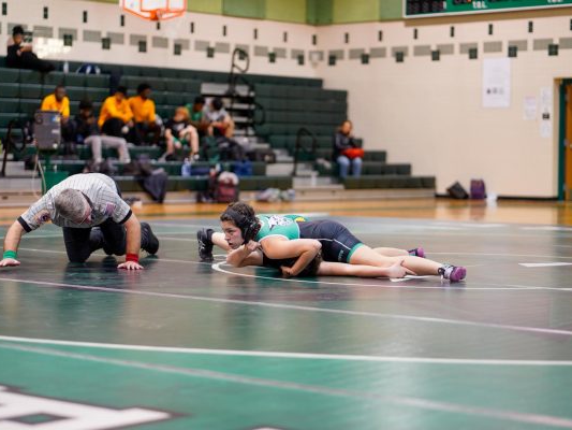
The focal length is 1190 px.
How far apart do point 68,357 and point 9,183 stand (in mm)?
16369

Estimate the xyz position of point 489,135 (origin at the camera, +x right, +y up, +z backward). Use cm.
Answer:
(488, 189, -2852)

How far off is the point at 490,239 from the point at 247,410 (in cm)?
1030

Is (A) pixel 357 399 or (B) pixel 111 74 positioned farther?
(B) pixel 111 74

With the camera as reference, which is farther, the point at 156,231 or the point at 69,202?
the point at 156,231

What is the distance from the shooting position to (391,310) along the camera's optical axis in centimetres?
788

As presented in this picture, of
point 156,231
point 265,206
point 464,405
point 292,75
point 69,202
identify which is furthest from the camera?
point 292,75

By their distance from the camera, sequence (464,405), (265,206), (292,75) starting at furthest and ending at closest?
1. (292,75)
2. (265,206)
3. (464,405)

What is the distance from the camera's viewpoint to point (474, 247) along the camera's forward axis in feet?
43.8

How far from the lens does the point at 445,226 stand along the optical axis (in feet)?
56.9

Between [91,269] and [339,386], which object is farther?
[91,269]

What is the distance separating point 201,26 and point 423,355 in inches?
919

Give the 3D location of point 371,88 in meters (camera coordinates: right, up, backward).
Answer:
(2.21, 3.24, -30.59)

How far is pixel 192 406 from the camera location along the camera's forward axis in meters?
4.88

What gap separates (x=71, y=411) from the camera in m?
4.75

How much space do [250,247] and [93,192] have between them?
4.99 feet

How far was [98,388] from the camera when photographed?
5199 millimetres

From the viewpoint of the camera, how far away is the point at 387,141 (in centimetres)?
3045

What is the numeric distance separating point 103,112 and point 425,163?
9.24 metres

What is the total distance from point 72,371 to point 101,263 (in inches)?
212

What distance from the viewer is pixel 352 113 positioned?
31.0 meters

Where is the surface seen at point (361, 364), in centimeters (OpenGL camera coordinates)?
(37, -73, -584)

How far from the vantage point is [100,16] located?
2661 centimetres
